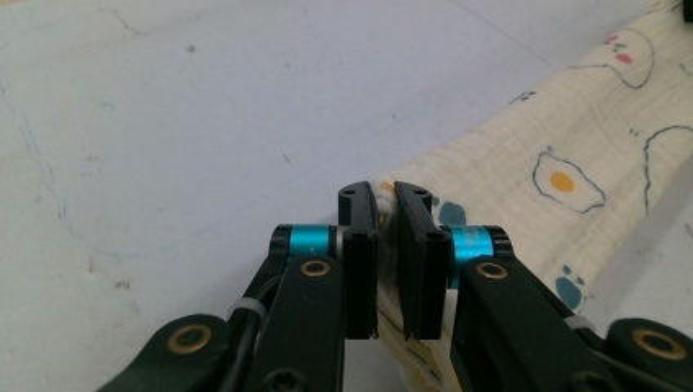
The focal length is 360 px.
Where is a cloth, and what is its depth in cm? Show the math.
Pixel: (559, 172)
Opposite edges: (496, 117), (596, 276)
Apparent span = √((596 − 496)² + (276 − 117)²) = 188 px
Real span ≈ 7.6 cm
Depth = focal length × real span ÷ apparent span = 360 × 7.6 ÷ 188 = 14.6 cm
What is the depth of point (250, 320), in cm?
6.3
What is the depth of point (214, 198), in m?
0.156
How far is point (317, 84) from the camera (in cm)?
20.6
